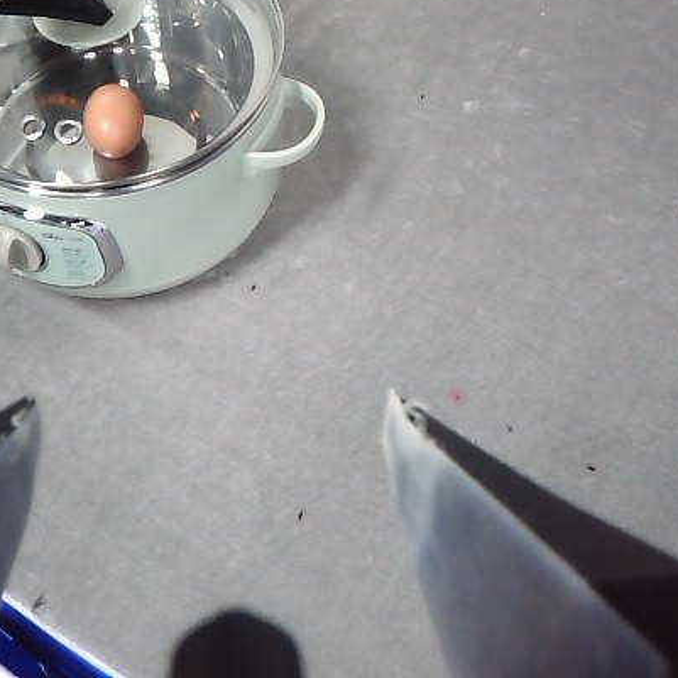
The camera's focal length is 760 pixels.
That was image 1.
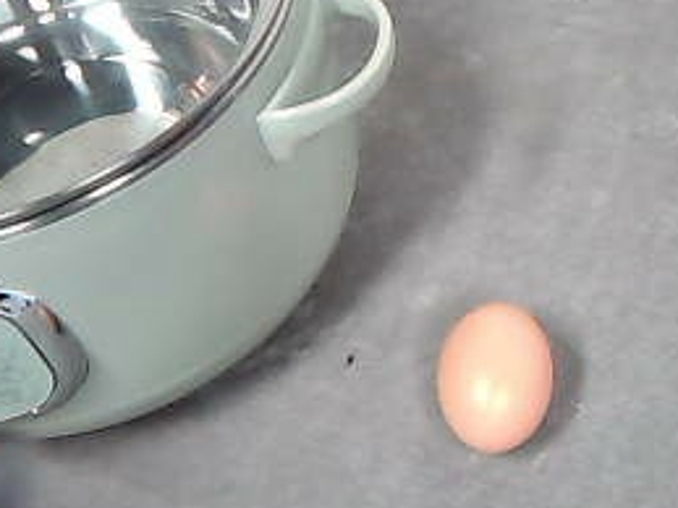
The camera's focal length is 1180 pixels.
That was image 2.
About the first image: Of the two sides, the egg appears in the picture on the left.
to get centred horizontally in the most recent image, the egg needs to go left.
